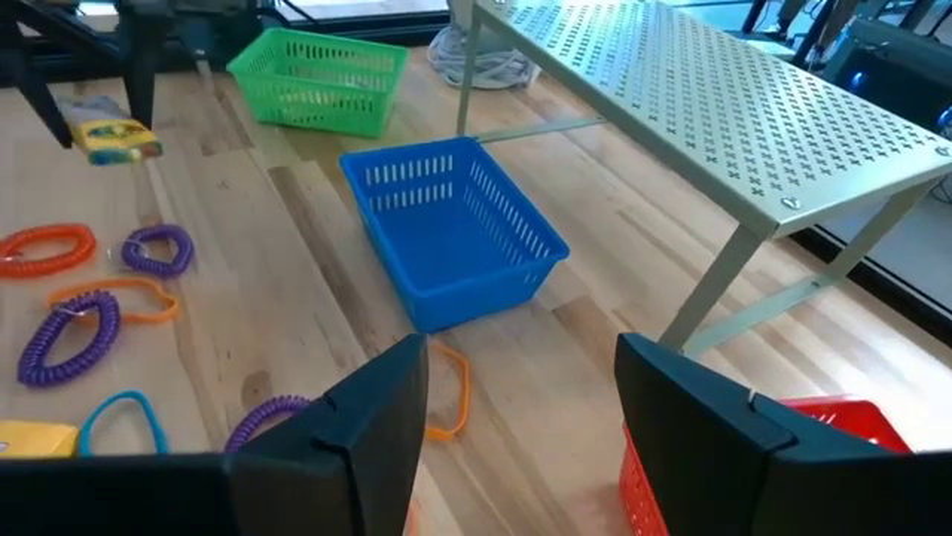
Give me the depth of the purple coil seen at (37, 374).
Roughly 26.0 cm from the viewpoint.
how far forward along the gripper's axis is the red basket seen at (851, 414) relative to the finger tips
That'd be 12.5 cm.
Shift needed to aim at the red basket seen at (851, 414), excluding any forward motion?
It needs 19.2 cm to the right and 11.4 cm down.
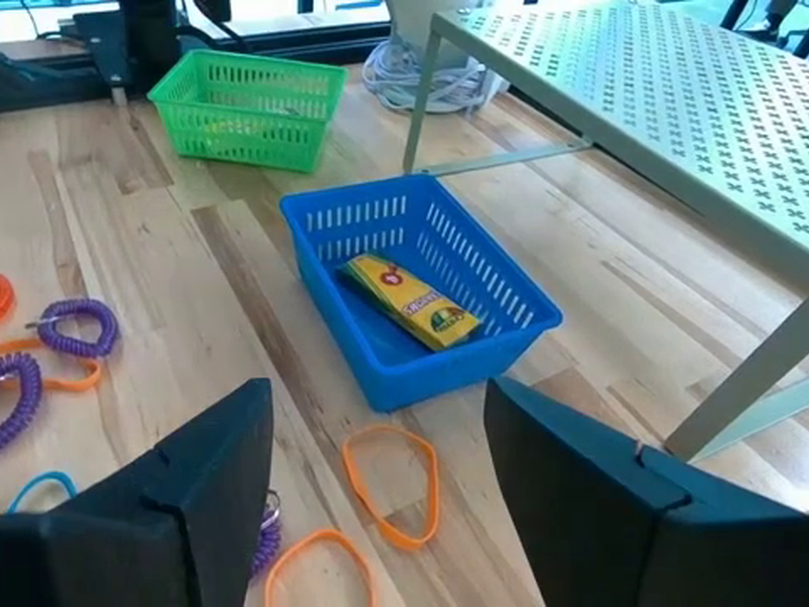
Give me the depth of the blue basket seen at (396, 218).
Roughly 39.3 cm from the viewpoint.
